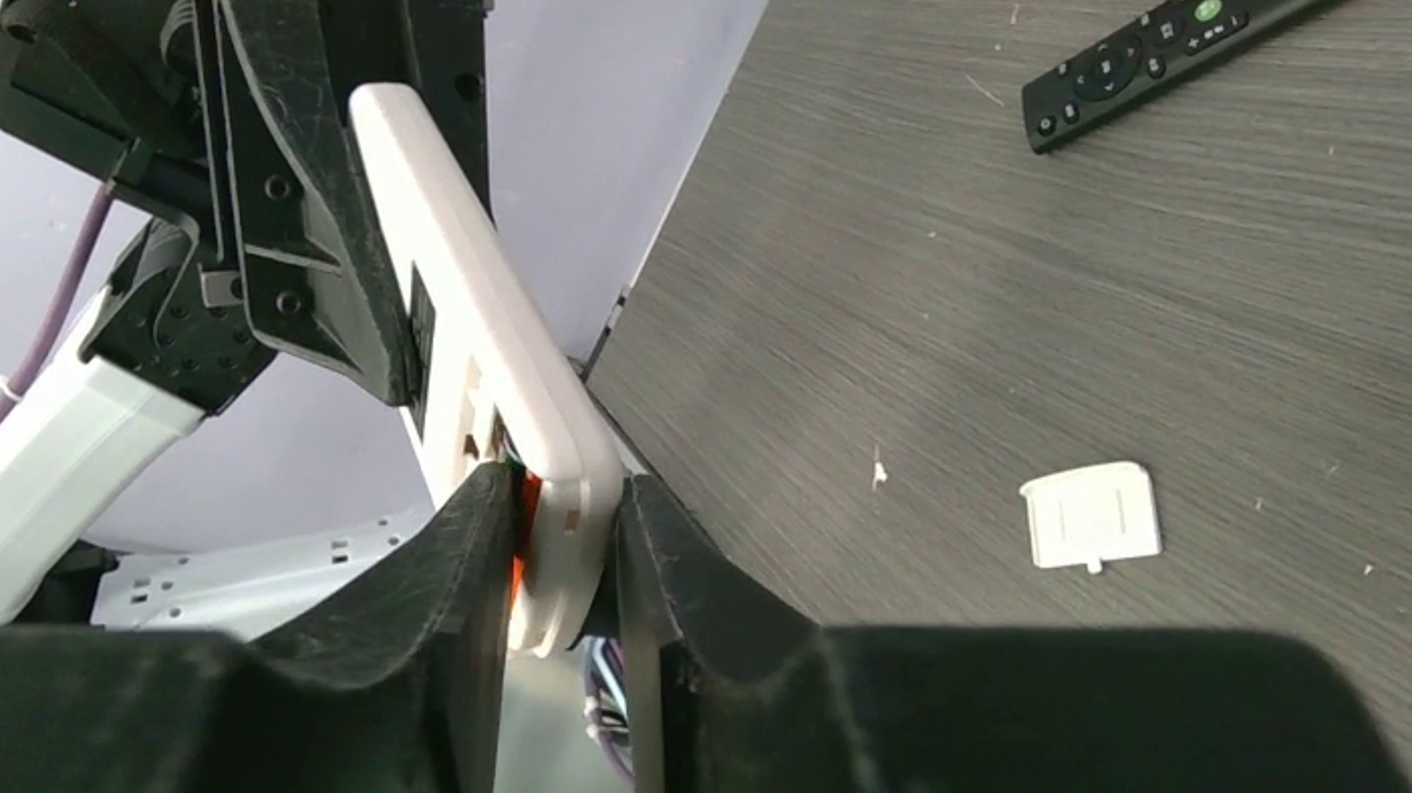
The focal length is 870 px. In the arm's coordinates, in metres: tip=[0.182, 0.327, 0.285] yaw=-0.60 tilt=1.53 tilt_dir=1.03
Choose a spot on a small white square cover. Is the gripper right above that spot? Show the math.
Small white square cover: pixel (1090, 502)
Spot straight below the gripper: (1315, 713)
Gap right in the image ≈ -0.039 m
Gap up in the image ≈ 0.089 m
Image right, in the arm's axes = (cos(yaw), sin(yaw)) = (cos(-0.60), sin(-0.60)) = (0.825, -0.565)
Image up, in the arm's axes = (-sin(yaw), cos(yaw)) = (0.565, 0.825)
Move = gap right × image right + gap up × image up = -0.039 × (0.825, -0.565) + 0.089 × (0.565, 0.825) = (0.018, 0.095) m
Goal = tip + move = (0.182, 0.327) + (0.018, 0.095) = (0.200, 0.422) m
Distance to move = √(0.018² + 0.095²) = 0.097 m
Lined up (within 0.02 m)? 0.097 ≥ 0.02, so no
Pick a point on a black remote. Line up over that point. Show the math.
Black remote: pixel (1227, 5)
Spot straight below the gripper: (1315, 713)
Gap right in the image ≈ 0.088 m (measured parallel to the ground, though from here the point appears left of the landing spot)
Gap up in the image ≈ 0.245 m
Image right, in the arm's axes = (cos(yaw), sin(yaw)) = (cos(-0.60), sin(-0.60)) = (0.825, -0.565)
Image up, in the arm's axes = (-sin(yaw), cos(yaw)) = (0.565, 0.825)
Move = gap right × image right + gap up × image up = 0.088 × (0.825, -0.565) + 0.245 × (0.565, 0.825) = (0.211, 0.152) m
Goal = tip + move = (0.182, 0.327) + (0.211, 0.152) = (0.393, 0.479) m
Distance to move = √(0.211² + 0.152²) = 0.260 m
Lined up already (within 0.02 m)? 0.260 ≥ 0.02, so no
